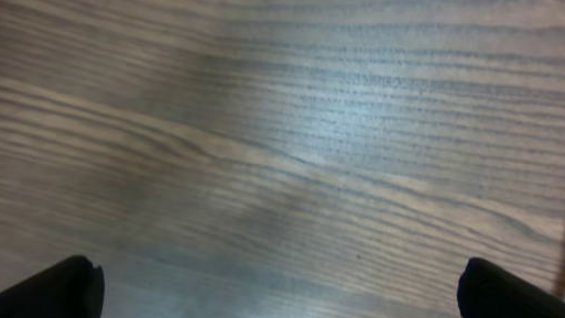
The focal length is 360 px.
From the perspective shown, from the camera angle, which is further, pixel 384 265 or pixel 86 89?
pixel 384 265

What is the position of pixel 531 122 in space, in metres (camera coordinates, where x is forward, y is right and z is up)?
(0.215, 0.147, 0.022)

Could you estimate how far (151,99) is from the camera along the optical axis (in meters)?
0.197

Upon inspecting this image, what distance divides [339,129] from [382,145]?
0.089 ft

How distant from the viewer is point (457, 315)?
224mm

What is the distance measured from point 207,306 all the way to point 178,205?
63mm

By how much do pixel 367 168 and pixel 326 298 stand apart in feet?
0.267

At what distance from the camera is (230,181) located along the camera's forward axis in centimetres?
20.5

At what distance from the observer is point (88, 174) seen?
199 millimetres

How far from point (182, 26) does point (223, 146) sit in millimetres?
70

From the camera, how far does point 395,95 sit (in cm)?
20.8

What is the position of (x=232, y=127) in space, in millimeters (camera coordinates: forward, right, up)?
(202, -28, 18)

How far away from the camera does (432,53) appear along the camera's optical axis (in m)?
0.207

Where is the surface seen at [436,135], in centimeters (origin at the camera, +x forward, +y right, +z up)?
(21.2, 9.0, 1.4)

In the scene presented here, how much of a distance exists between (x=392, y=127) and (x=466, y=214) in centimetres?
7.0

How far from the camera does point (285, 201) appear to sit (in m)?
0.209

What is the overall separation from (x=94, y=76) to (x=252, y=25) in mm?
93

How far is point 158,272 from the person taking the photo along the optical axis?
0.680ft

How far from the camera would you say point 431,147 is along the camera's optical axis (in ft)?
0.696
